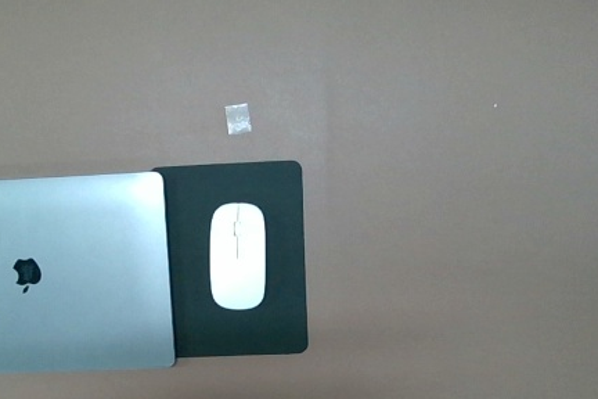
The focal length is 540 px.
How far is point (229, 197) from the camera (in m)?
0.57
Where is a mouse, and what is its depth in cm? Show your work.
Position in the image: (238, 255)
Opposite edges: (237, 202), (237, 309)
Apparent size = 309 - 202 = 107 px
True size: about 11.4 cm
Depth = focal length * true size / apparent size = 540 * 11.4 / 107 = 57.5 cm
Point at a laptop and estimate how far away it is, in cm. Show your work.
Position in the image: (32, 273)
Opposite edges: (25, 179), (35, 370)
Apparent size = sqrt((35 - 25)^2 + (370 - 179)^2) = 191 px
True size: about 20.6 cm
Depth = focal length * true size / apparent size = 540 * 20.6 / 191 = 58.2 cm
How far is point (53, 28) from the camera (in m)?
0.56
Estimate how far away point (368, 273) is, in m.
0.57
